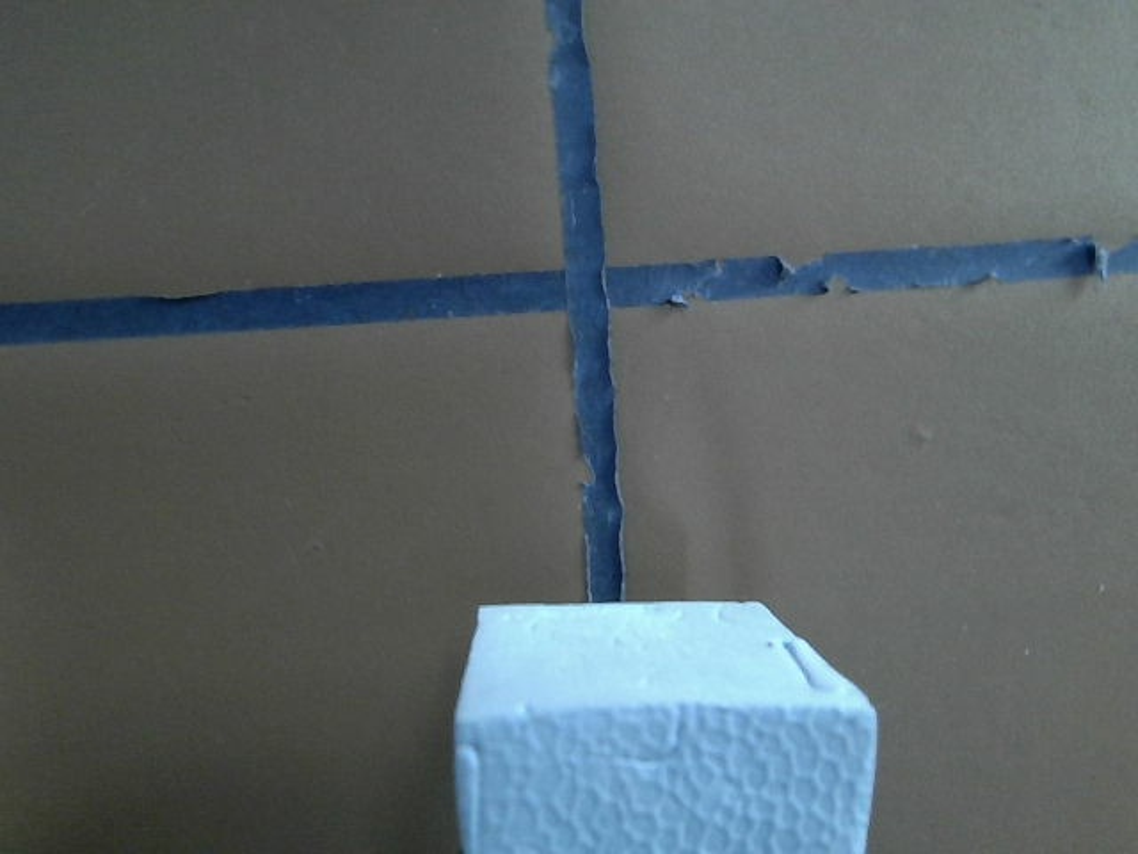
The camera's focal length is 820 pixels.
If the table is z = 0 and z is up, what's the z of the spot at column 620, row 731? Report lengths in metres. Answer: 0.076
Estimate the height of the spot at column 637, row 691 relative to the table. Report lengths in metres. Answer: 0.072
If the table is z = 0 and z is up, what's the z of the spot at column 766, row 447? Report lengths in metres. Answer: 0.000
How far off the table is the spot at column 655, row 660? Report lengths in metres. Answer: 0.062
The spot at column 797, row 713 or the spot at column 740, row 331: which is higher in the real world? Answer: spot at column 797, row 713
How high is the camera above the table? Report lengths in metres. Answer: 0.199
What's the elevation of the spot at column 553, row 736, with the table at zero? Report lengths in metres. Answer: 0.076
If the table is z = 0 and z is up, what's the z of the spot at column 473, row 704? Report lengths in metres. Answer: 0.073
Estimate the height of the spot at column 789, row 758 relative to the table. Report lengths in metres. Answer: 0.077
